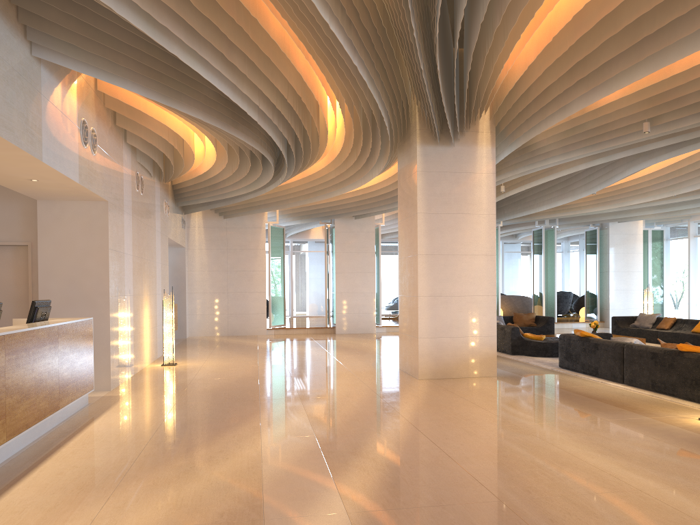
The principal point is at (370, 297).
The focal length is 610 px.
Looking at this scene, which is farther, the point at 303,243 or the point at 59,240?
the point at 303,243

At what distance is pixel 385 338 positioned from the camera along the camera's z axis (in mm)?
16911

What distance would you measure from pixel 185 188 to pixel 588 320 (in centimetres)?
1401

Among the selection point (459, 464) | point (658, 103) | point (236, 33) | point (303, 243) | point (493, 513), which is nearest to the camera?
point (493, 513)

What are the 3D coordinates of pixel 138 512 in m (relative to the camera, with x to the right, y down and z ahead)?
(-1.44, 1.33, 3.75)

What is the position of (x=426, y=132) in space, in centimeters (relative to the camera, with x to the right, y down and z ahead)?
(84, -247, 909)

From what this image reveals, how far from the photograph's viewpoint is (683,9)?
16.8ft

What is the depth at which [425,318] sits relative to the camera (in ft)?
29.9

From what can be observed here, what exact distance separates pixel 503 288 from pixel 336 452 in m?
23.3

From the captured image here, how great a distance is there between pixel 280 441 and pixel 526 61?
5.09 meters

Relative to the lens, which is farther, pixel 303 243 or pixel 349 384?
pixel 303 243

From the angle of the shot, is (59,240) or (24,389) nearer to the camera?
(24,389)

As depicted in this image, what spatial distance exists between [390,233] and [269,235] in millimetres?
7622

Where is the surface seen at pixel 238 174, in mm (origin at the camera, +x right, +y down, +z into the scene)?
(-2787, -2579, 12727)

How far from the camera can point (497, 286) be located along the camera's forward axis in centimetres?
1997

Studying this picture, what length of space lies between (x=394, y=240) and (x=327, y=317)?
27.2 feet

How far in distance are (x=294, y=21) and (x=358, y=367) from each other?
629cm

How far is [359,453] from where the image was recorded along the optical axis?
16.6ft

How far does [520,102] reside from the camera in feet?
26.8

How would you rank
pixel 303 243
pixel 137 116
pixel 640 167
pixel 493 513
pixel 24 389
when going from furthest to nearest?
pixel 303 243, pixel 640 167, pixel 137 116, pixel 24 389, pixel 493 513

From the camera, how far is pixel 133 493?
4.11 meters

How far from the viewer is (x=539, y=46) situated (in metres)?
6.59

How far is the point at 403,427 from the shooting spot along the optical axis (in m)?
5.98
